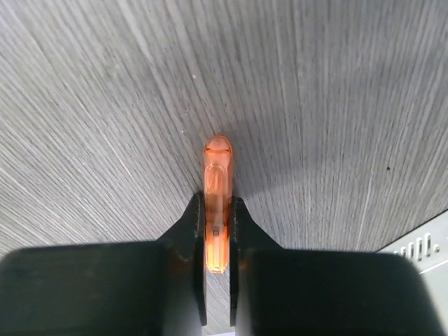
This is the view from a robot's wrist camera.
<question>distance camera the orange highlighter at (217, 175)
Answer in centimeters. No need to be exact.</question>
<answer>12</answer>
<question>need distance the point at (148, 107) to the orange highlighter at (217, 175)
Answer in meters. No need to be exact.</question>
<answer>0.04</answer>
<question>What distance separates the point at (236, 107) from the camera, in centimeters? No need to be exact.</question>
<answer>11</answer>
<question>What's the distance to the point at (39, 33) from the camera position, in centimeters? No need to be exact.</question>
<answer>9</answer>
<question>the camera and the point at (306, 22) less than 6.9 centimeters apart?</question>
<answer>no</answer>
